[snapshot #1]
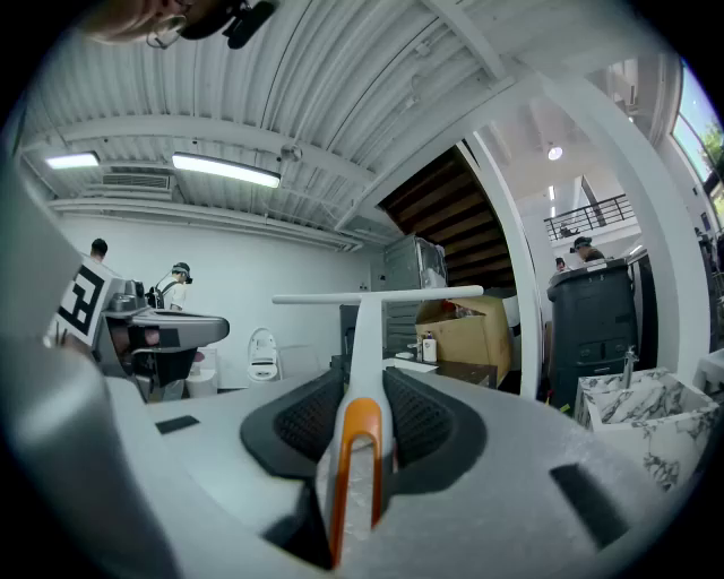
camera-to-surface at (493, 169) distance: 0.9 meters
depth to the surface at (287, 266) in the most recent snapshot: 2.8 meters
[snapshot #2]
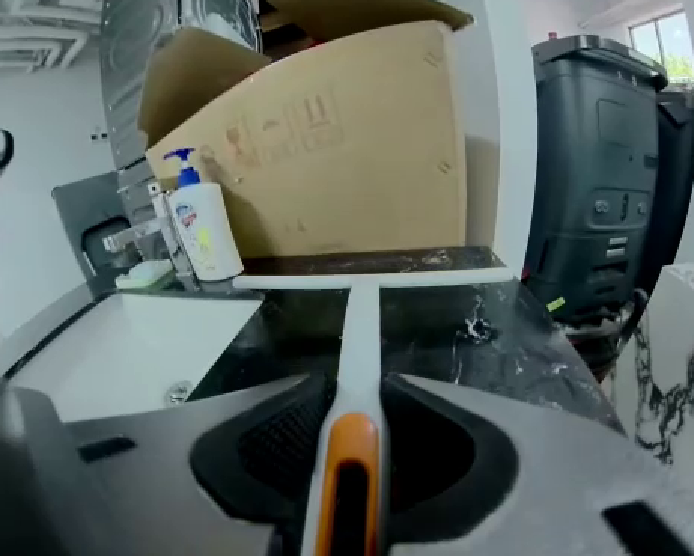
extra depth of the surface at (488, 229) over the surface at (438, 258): 0.2 meters
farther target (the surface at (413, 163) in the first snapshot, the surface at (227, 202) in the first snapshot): the surface at (227, 202) in the first snapshot
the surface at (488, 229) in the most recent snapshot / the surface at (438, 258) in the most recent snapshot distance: 0.3 meters
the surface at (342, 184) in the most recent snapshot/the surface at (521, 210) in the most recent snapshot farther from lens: the surface at (521, 210) in the most recent snapshot
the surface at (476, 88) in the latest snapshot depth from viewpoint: 0.4 meters
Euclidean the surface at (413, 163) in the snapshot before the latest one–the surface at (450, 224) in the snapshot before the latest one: 1.0 meters
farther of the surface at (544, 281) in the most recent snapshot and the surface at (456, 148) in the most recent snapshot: the surface at (544, 281) in the most recent snapshot
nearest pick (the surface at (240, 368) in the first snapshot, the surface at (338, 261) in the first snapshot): the surface at (240, 368) in the first snapshot
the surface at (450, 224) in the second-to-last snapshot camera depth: 2.2 meters
